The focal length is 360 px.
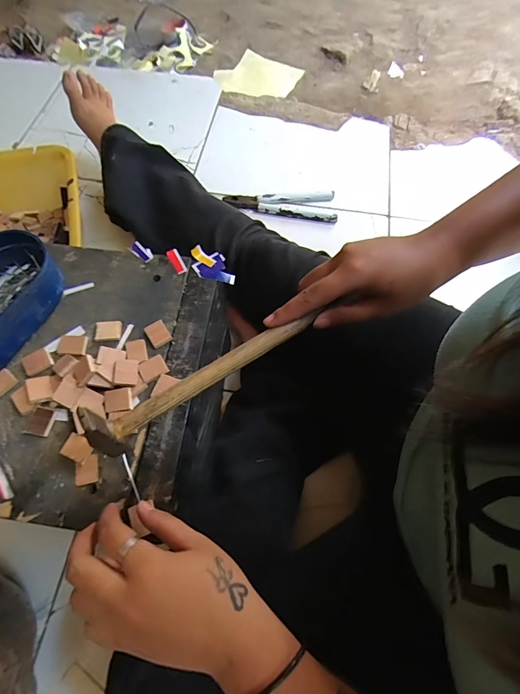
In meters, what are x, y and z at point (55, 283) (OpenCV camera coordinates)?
(-0.212, -0.065, 0.370)

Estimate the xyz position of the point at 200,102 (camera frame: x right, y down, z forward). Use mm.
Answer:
(-139, -566, 844)

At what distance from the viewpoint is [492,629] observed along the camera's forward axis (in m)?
0.151

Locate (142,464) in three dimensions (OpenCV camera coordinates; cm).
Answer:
(-10.2, 10.2, 30.7)

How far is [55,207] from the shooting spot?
2.174ft

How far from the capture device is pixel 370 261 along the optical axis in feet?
0.892

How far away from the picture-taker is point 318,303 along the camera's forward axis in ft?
0.924

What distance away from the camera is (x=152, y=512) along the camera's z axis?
26.4 centimetres

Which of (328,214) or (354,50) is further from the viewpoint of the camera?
(354,50)

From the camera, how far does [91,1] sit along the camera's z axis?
4.011ft

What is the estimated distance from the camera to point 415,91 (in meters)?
1.029

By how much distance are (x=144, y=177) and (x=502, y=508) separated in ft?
2.102

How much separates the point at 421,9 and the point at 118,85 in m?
1.045

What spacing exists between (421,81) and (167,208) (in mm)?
924

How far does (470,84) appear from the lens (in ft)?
3.407

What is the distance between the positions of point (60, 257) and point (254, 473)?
1.085ft

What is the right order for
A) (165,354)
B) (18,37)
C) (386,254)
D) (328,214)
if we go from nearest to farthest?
(386,254) → (165,354) → (328,214) → (18,37)

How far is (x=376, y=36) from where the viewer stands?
1.157 meters

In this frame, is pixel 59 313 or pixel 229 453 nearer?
pixel 59 313

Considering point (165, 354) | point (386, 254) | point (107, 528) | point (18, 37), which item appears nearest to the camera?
point (107, 528)

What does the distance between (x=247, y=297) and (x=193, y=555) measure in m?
0.336
